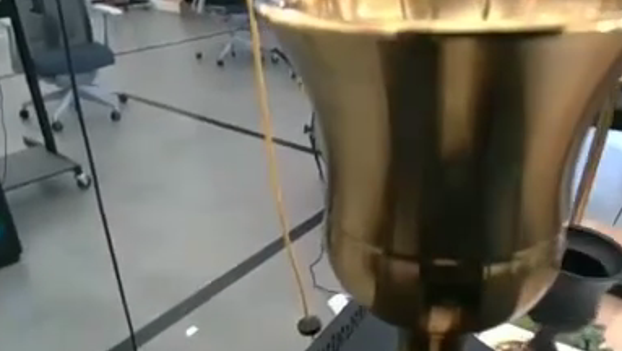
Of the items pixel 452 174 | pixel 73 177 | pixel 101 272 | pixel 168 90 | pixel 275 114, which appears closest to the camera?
pixel 452 174

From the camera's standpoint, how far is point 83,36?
3591 mm

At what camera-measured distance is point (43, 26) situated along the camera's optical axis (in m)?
3.112

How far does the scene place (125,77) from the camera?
183.39 inches

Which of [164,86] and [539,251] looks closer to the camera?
[539,251]

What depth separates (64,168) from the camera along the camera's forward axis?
2840mm

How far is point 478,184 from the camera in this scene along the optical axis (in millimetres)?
59

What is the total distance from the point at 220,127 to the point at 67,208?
4.091 feet

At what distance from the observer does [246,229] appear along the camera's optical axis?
247.6cm

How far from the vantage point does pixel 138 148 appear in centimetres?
335.4

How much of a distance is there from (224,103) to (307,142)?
3.251 ft

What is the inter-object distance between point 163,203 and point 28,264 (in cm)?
68.0

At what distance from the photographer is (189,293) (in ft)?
6.724

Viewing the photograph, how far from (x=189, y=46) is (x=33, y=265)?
364.7 centimetres

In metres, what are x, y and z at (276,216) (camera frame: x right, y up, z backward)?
(-0.163, -0.206, -2.585)

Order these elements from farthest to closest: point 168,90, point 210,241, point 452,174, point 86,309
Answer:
point 168,90 > point 210,241 > point 86,309 > point 452,174

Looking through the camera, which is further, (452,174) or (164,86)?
(164,86)

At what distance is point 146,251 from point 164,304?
0.410 meters

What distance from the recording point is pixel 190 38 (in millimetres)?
5705

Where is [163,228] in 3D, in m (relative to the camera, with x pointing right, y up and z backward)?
(-0.689, -0.252, -2.503)

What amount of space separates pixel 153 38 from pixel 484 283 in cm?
602.2

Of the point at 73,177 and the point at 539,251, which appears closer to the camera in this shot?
the point at 539,251

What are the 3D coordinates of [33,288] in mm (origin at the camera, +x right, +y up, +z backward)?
(-1084, -445, -2085)
